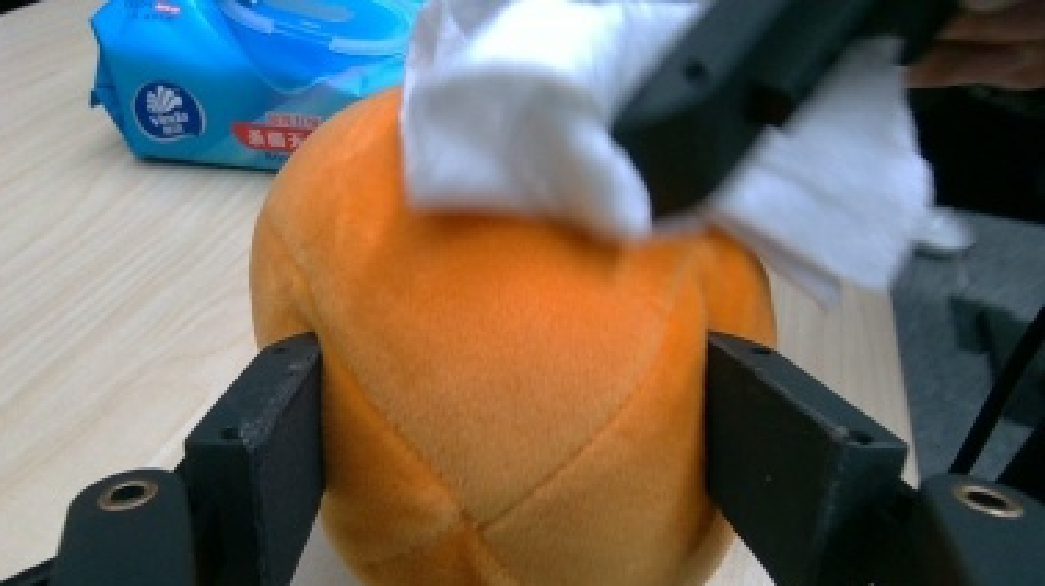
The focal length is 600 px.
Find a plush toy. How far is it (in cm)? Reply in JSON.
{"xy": [521, 518], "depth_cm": 7.6}
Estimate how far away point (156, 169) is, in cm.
30.3
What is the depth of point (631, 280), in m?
0.087
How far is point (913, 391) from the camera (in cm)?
106.5
